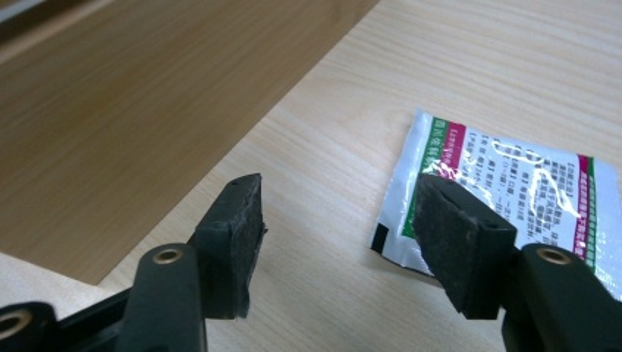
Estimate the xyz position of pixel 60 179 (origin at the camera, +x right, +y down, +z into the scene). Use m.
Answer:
(-0.064, 0.001, 0.082)

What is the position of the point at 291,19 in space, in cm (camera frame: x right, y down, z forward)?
(-0.8, -6.5, 13.3)

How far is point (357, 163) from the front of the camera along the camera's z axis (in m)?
0.135

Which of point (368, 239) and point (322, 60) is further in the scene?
point (322, 60)

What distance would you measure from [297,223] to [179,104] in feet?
0.192

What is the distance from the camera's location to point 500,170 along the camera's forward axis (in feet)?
0.406

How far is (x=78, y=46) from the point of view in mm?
71

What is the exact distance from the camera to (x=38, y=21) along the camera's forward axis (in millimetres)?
64

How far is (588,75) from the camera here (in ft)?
0.524

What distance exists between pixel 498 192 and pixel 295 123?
8.8cm

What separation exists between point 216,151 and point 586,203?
0.144 meters

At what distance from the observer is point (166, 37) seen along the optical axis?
0.290 feet

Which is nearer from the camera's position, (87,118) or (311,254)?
(87,118)

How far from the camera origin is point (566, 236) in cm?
11.3

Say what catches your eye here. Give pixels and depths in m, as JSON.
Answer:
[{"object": "flat white printed foil sachet", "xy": [528, 182], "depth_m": 0.123}]

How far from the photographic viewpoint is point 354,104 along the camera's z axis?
6.04 inches

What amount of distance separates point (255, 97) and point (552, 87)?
0.474 feet

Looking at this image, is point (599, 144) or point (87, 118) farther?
point (599, 144)
